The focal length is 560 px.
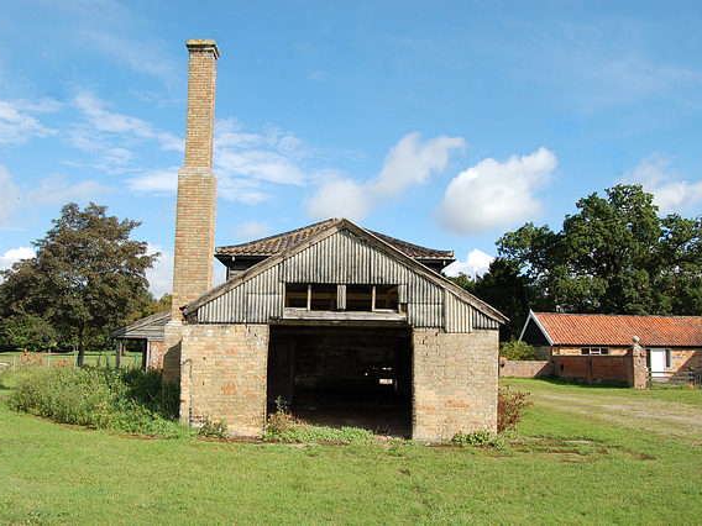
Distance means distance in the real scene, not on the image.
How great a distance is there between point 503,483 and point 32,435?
991cm

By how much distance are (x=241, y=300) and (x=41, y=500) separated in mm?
6380

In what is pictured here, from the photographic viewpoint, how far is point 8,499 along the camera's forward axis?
23.8ft

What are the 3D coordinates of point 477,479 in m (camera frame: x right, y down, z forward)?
(2.07, 3.55, 9.17)

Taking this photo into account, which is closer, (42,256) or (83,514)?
(83,514)

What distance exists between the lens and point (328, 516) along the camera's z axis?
7.08m

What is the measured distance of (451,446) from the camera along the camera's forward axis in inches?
485

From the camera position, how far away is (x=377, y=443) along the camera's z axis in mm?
12622

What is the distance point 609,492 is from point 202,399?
853 centimetres

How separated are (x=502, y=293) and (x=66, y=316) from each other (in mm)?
36218

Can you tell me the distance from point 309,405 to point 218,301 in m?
8.85

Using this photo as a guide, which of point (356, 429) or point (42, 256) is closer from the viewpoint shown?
point (356, 429)

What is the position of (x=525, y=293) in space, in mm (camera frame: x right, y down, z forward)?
(15717, 2729, 50505)

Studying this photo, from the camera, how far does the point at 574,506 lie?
780 cm

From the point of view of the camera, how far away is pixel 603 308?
156ft

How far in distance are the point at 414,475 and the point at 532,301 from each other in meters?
42.3

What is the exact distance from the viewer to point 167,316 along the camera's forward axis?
2240 centimetres

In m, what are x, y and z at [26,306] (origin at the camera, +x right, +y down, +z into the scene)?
(-16.48, 2.23, 27.81)

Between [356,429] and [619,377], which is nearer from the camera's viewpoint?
[356,429]

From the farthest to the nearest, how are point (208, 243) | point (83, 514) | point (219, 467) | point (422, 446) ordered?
point (208, 243) > point (422, 446) > point (219, 467) > point (83, 514)

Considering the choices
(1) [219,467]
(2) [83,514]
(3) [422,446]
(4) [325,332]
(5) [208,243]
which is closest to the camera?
(2) [83,514]

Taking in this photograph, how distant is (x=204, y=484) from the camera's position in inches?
330

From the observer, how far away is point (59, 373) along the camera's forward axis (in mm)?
16611
